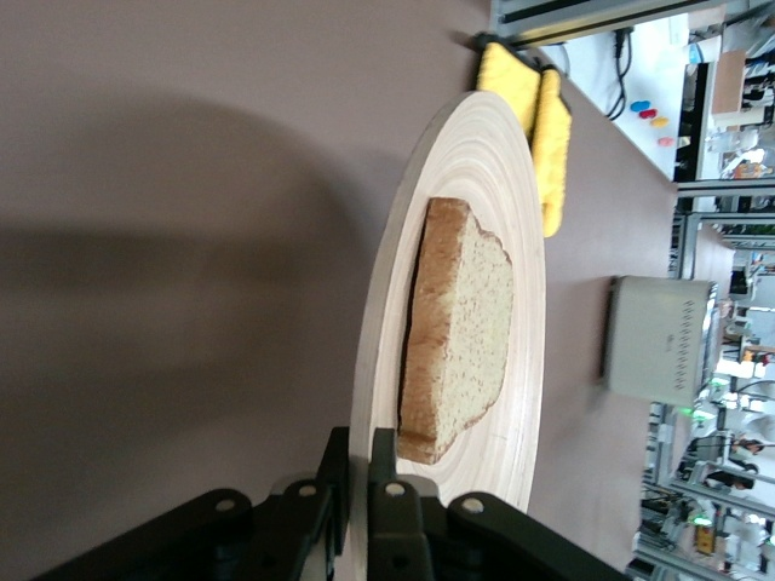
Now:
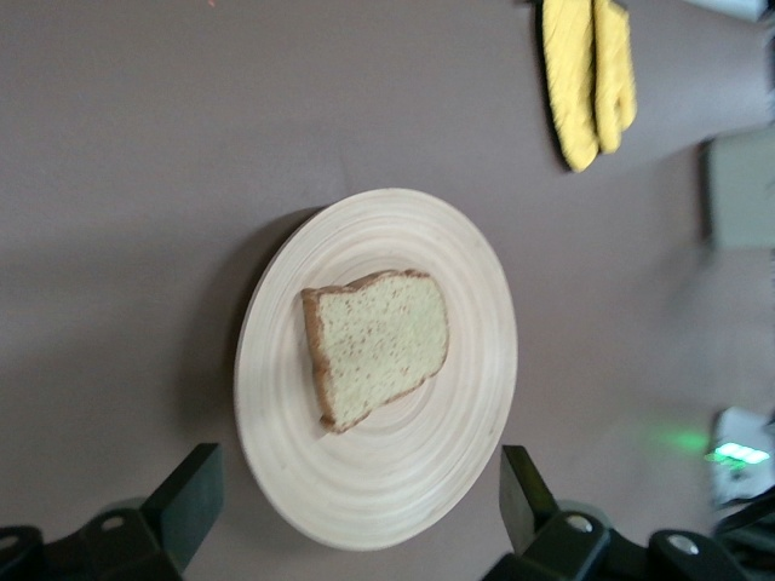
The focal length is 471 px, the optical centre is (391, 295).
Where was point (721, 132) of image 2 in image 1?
[628, 274]
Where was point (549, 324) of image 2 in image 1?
hidden
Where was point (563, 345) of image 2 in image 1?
hidden
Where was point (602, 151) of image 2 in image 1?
hidden
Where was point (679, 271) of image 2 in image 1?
[568, 411]
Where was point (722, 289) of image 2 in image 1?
[602, 436]
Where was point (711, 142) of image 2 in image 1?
[620, 280]
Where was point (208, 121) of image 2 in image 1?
out of view
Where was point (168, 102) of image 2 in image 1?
out of view
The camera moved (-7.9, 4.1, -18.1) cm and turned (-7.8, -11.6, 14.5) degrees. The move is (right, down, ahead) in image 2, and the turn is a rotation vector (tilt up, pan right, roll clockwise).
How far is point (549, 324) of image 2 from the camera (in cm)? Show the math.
Same point in image 1: hidden, so can't triangulate
Estimated depth ~ 62.8 cm
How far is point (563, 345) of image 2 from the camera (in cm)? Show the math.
Same point in image 1: hidden, so can't triangulate
Estimated depth ~ 65.2 cm
